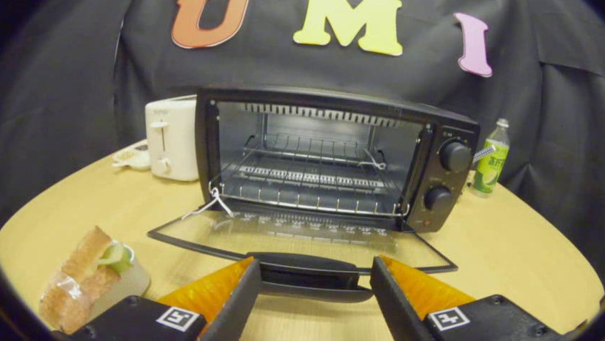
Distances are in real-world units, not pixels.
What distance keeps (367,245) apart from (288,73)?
558mm

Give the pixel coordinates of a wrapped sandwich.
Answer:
(88, 278)

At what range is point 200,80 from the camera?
610 mm

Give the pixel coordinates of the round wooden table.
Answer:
(519,246)

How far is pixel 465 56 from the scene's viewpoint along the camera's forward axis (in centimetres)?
53.2

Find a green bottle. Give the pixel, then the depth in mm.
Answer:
(491, 161), 377 mm

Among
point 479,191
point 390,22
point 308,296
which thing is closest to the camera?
point 308,296

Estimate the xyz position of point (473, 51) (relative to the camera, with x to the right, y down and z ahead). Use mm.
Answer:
(582, -483, 517)

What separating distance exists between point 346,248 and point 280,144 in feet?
1.03

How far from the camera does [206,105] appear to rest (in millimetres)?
231

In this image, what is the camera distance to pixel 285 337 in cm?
14.2

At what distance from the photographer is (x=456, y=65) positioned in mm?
551

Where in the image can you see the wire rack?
[312, 185]

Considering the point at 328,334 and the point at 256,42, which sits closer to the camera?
the point at 328,334

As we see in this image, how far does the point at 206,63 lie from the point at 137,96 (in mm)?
304

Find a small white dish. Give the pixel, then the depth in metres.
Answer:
[132,156], 0.431 metres

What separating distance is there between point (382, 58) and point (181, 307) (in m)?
0.74

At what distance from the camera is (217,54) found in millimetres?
584

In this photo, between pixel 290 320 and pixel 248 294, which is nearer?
pixel 248 294

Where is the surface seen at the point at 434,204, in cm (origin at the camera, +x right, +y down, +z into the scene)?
(15.0, 4.5, 22.8)

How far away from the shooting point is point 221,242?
0.25 metres

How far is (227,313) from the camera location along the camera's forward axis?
79mm

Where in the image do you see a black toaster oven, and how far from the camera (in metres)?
(440, 145), 0.215 metres
